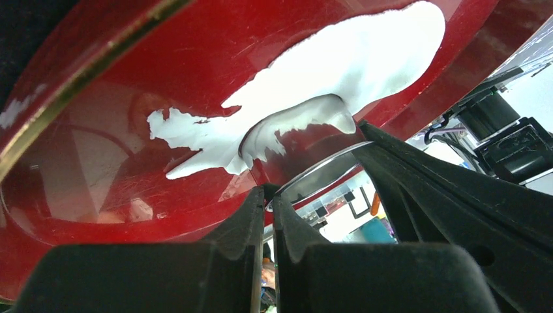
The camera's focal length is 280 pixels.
Query: Please tell me the depth of point (158,208) as seen from the camera. Roughly is fine. Tell me briefly.
Result: Maybe 16 centimetres.
Query: I want to know how far point (485,257) is from point (245,130). Roughly is fine. Tell me briefly.
Result: Best guess: 11 centimetres.
Query: How much is the distance from point (313,77) to point (377,169)? Roughly is fine. Tell me briefly.
Result: About 6 centimetres apart.
Query: Point (137,231) is how far from the camera? Roughly is fine. Answer in a sentence.
Result: Its depth is about 17 centimetres.
Query: Camera distance of point (245,130)? Roughly is fine. Tell me briefly.
Result: Looks like 13 centimetres.
Query: camera to point (485,257) longer than camera to point (199,35)?
Result: Yes.
Query: is point (377,169) closer than 20 centimetres to the camera
Result: Yes.
Query: Can you tell how far point (313,77) is from the camera? Roughly is fine. Tell me briefly.
Result: 12 centimetres, roughly.
